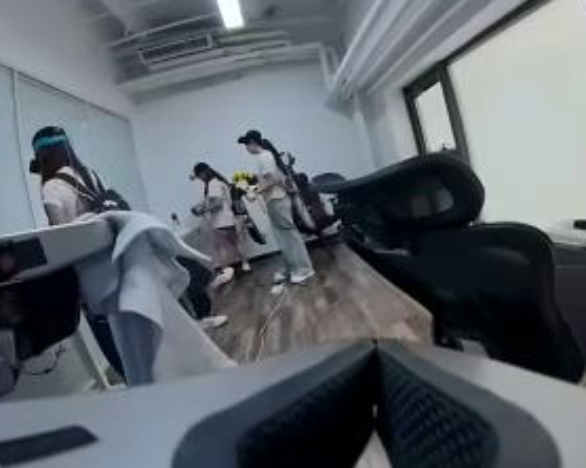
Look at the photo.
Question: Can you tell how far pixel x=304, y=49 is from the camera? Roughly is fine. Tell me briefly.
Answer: Roughly 3.8 m.

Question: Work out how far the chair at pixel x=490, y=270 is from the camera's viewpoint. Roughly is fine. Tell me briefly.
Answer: Looks like 0.5 m.

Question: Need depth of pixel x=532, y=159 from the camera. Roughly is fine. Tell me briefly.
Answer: Close to 1.8 m.

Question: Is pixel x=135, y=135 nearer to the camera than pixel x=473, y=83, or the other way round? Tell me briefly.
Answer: Pixel x=473, y=83 is nearer the lens.

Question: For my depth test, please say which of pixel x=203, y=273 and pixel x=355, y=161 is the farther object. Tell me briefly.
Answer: Pixel x=355, y=161 is more distant.

